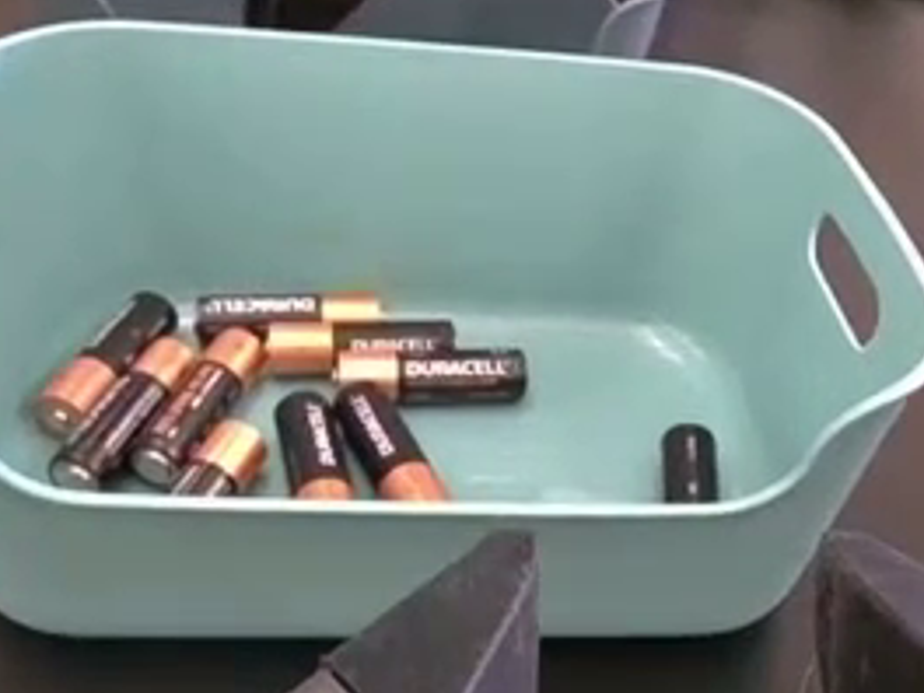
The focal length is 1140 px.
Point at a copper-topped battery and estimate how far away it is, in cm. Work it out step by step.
Position in the image: (138, 327)
Edges: (41, 426), (167, 299)
Apparent size = √((167 − 41)² + (426 − 299)²) = 179 px
Actual size ≈ 5.1 cm
Distance from the camera = focal length × actual size ÷ apparent size = 1140 × 5.1 ÷ 179 = 32.5 cm
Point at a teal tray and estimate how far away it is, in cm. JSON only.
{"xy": [582, 204], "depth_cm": 33.4}
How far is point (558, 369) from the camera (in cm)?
33.8
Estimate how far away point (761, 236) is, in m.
0.315
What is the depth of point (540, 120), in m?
0.317
